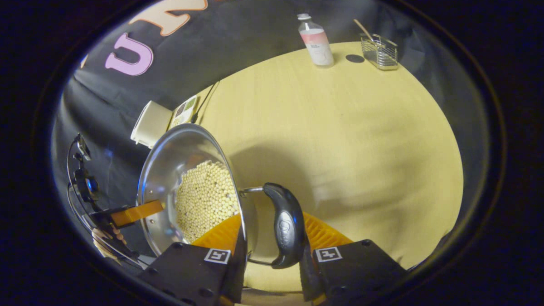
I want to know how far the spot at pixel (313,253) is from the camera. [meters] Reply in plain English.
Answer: The range from the camera to the spot at pixel (313,253) is 0.062 m.
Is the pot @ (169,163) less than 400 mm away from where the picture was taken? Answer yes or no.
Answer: Yes.
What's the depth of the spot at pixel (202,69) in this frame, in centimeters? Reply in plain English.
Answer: The camera is separated from the spot at pixel (202,69) by 42.2 cm.
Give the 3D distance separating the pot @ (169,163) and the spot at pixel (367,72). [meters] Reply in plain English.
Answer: As the crow flies, the pot @ (169,163) to the spot at pixel (367,72) is 0.501 m.
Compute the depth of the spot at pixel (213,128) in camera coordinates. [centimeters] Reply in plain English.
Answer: The spot at pixel (213,128) appears at a camera distance of 39.9 cm.
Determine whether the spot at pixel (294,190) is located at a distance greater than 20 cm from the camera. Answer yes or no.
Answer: Yes.
